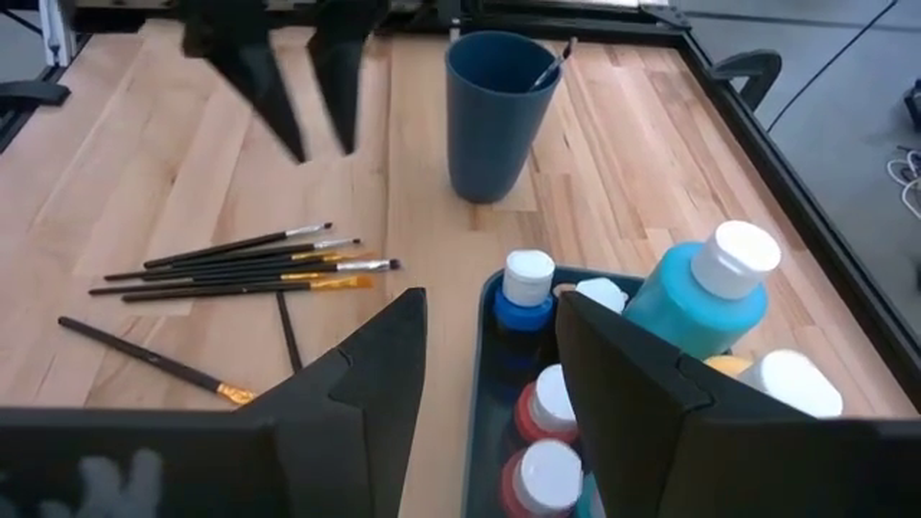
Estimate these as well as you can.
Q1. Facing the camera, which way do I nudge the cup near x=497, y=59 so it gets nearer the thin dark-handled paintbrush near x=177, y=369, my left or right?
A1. right

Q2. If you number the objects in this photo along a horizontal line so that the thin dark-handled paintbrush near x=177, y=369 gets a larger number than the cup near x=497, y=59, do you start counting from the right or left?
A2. right

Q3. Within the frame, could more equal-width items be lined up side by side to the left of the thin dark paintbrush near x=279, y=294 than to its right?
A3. no

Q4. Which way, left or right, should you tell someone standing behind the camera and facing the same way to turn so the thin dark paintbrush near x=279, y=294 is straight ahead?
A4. left

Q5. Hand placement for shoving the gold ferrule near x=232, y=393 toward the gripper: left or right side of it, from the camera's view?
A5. left

